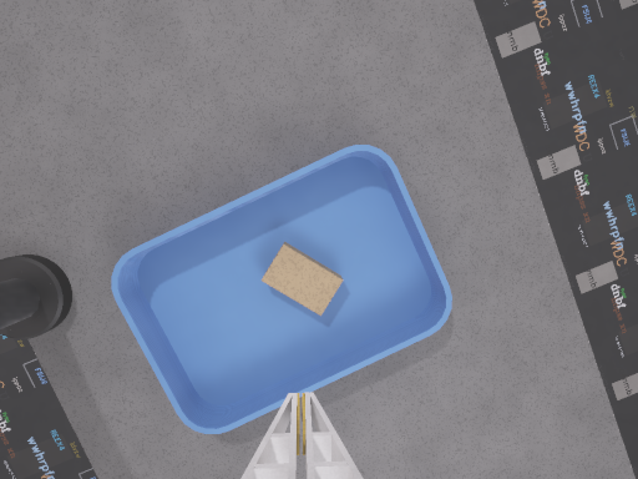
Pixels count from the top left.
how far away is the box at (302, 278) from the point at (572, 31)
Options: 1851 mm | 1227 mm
1227 mm
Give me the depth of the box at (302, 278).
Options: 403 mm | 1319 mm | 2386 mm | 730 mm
403 mm
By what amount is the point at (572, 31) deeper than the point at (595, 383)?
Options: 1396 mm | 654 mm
654 mm
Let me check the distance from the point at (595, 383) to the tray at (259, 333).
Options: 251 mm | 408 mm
408 mm
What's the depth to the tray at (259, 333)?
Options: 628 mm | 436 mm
436 mm
